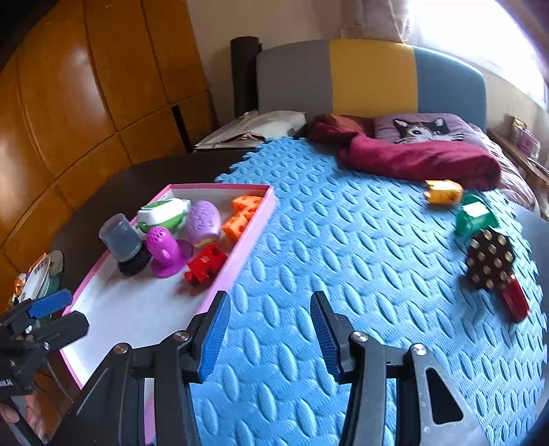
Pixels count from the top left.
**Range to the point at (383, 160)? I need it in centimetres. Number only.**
27.3

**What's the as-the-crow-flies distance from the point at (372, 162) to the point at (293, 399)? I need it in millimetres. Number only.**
316

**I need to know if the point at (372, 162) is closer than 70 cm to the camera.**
yes

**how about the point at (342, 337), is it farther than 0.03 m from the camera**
yes

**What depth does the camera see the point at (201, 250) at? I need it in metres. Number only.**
0.231

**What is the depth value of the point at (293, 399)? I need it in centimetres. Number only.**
11.7

